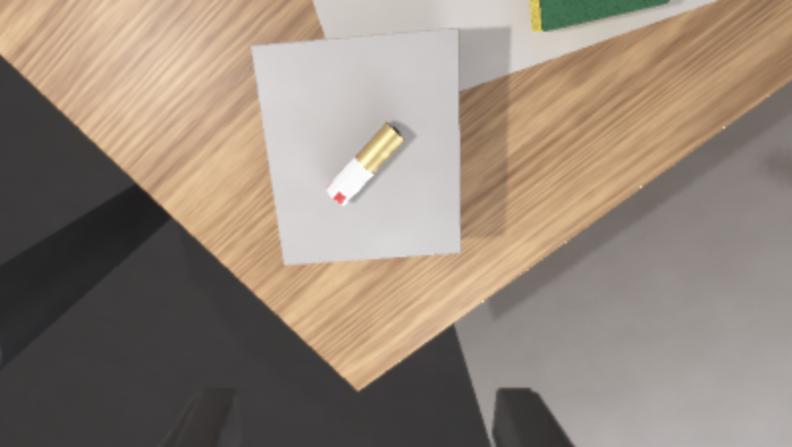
[request] Exercise: find the lateral displacement from the fingertips to the box at column 340, row 119. [metres]
[reply] left: 0.018 meters
[request] From fingertips to the battery at column 366, row 163, what's the distance?
A. 0.256 meters
B. 0.485 meters
C. 0.918 meters
D. 0.135 meters
[reply] A
[request] Robot self-check: advance 0.6 meters in gripper direction; still short of the box at column 340, row 119?
A. No
B. Yes
[reply] A
[request] Range to pixel column 451, row 62?
A. 0.350 meters
B. 0.232 meters
[reply] A
[request] Please state the horizontal and vertical adjustment that aligns the gripper's axis with pixel column 451, row 62.
A. right: 0.058 meters, then down: 0.072 meters
B. right: 0.058 meters, then up: 0.072 meters
C. left: 0.058 meters, then up: 0.072 meters
D. left: 0.058 meters, then down: 0.072 meters
[reply] B
[request] In the robot's wrist image, does the tool tip move up or down to aim at the box at column 340, row 119?
A. up
B. down
[reply] A
